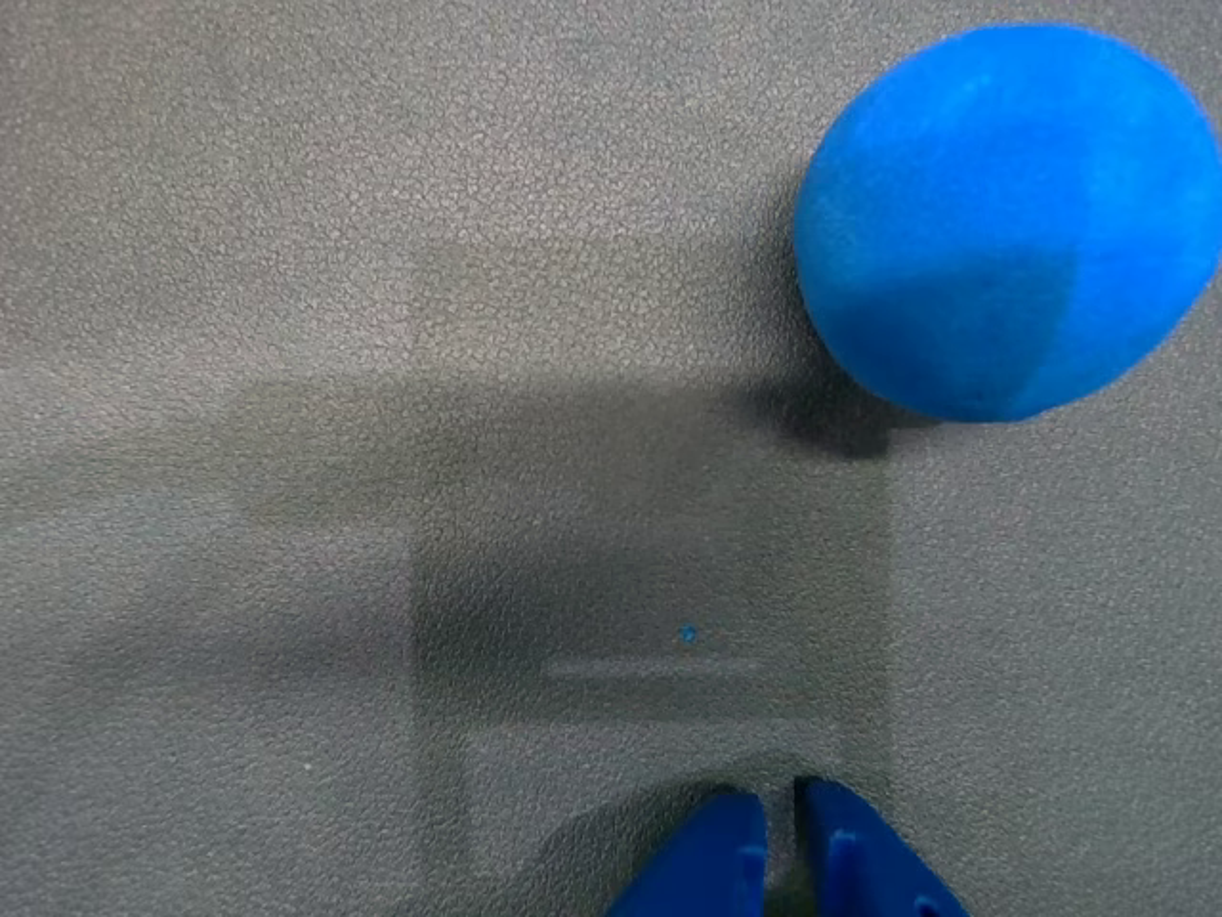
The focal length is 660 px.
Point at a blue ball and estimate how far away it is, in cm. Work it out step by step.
Location: (1007, 224)
Edge pixels: (943, 43), (1076, 397)
Apparent size = √((1076 − 943)² + (397 − 43)²) = 378 px
True size ≈ 3.0 cm
Distance = focal length × true size / apparent size = 660 × 3.0 / 378 = 5.2 cm
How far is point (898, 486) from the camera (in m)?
0.076
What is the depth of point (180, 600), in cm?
7.3
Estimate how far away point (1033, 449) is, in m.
0.077
